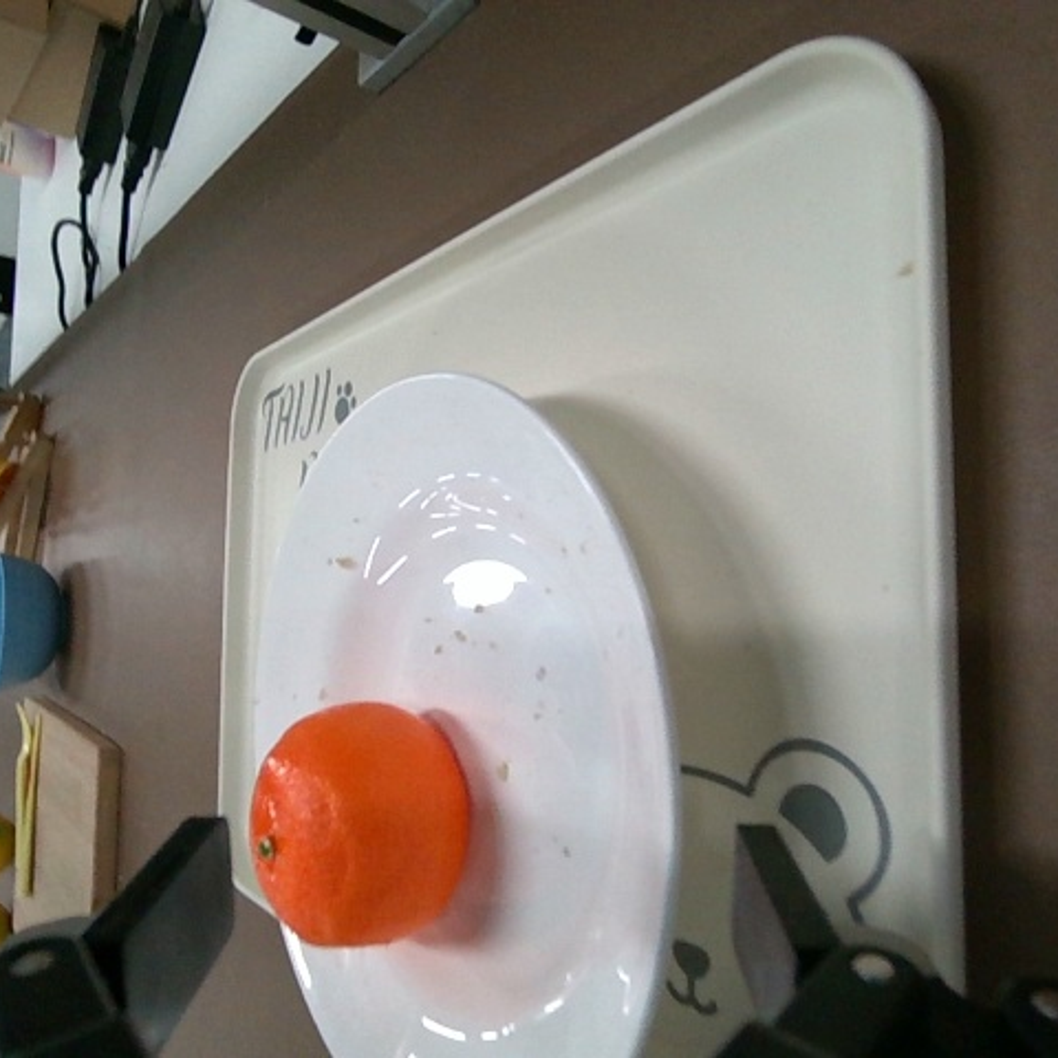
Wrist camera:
Find the true width of the orange @ (360, 805). Answer in centimeters. Digits only. 7
What's the depth to the orange @ (360, 805) in centimeters? Digits only. 25
